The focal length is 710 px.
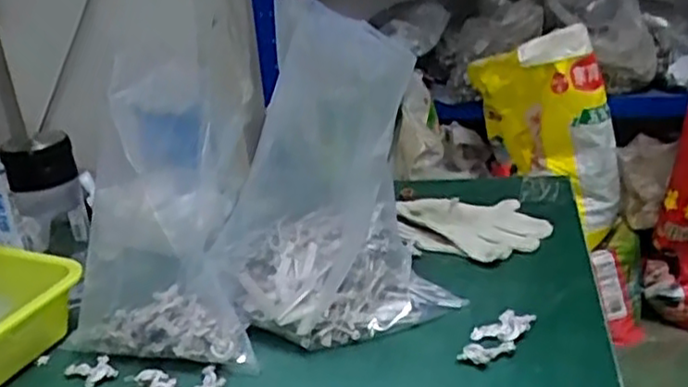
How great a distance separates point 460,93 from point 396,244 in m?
1.517

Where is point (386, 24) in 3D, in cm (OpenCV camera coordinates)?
(14.1, -55.8, 232.5)

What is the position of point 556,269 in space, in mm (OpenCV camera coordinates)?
(224, 81, 738)

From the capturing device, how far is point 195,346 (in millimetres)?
651

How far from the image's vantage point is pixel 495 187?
965 millimetres

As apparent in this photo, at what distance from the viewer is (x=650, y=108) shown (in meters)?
1.933

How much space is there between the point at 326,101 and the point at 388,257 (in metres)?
0.177

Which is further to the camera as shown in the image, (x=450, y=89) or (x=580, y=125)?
(x=450, y=89)

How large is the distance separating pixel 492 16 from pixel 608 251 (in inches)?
34.62

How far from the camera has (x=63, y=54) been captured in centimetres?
227.8

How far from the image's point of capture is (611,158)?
1.795 m

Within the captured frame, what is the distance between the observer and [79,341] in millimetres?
710

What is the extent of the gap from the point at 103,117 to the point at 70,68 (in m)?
0.411

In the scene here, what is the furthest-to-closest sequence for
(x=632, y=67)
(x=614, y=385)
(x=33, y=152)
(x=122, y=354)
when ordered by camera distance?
(x=632, y=67)
(x=33, y=152)
(x=122, y=354)
(x=614, y=385)

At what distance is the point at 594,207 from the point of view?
71.42 inches

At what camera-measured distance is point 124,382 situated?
0.635 meters

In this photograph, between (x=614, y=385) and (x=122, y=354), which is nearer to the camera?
(x=614, y=385)

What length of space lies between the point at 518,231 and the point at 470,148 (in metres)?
1.275

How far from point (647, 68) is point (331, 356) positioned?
5.553 feet

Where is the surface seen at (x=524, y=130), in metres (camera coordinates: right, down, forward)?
(0.479, -0.168, 1.858)

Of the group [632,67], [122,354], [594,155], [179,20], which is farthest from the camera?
[632,67]

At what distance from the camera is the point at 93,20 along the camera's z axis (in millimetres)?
2108
